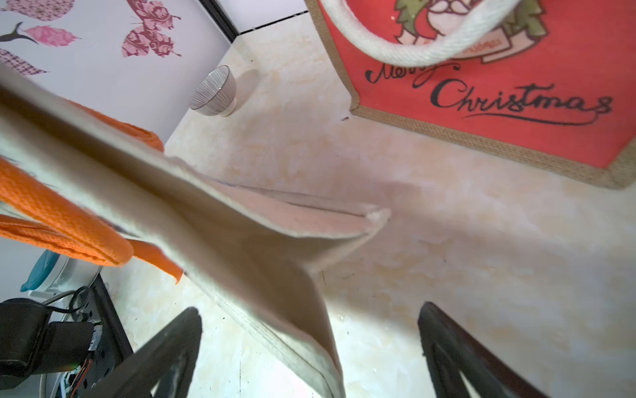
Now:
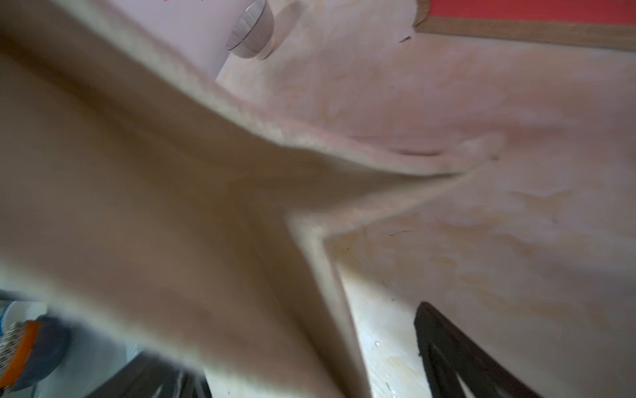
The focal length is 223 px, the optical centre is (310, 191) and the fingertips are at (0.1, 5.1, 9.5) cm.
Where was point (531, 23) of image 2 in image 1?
[422, 122]
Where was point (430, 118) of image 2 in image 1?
[365, 183]
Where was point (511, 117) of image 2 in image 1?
[416, 185]
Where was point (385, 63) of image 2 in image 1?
[331, 135]
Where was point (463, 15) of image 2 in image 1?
[382, 109]
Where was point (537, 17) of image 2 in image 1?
[424, 120]
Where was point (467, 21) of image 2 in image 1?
[385, 114]
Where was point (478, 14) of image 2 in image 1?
[391, 111]
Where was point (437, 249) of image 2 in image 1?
[377, 287]
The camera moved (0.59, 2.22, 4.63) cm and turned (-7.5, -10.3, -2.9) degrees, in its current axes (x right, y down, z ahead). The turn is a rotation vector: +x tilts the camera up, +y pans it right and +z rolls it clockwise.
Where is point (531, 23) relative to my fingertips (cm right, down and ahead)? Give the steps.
Match in image 1: (422, 122)
Lens distortion: small
With the camera's turn undone = (422, 122) rotated by (7.5, 10.3, 2.9) degrees = (491, 85)
Parallax in y = 85 − 23 = 62 px
Pixels from centre = 85 − 191 = -106 px
Depth = (focal length × move down − pixels from centre × move ahead) ÷ parallax = (223 × 2.22 − (-106) × 4.63) ÷ 62 = (495.06 − (-490.78)) ÷ 62 = 985.84 ÷ 62 = 15.9 cm
Right of the camera ≈ 15.9 cm
Down from the camera ≈ -11.2 cm
Offset = (right, down, depth) − fingertips = (15.9, -11.2, 15.9) − (0.1, 5.1, 9.5) = (15.8, -16.3, 6.4) cm
Is that point where the fingertips would close? no
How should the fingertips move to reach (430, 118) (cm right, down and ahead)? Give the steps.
Match in image 1: (365, 183)
Lens distortion: small, but non-square pixels can throw off triangulation
Depth by eye ≈ 19.6 cm
Right of the camera ≈ 10.6 cm
Down from the camera ≈ -6.0 cm
Offset = (right, down, depth) − fingertips = (10.6, -6.0, 19.6) − (0.1, 5.1, 9.5) = (10.5, -11.1, 10.1) cm
Is that point where the fingertips would close? no
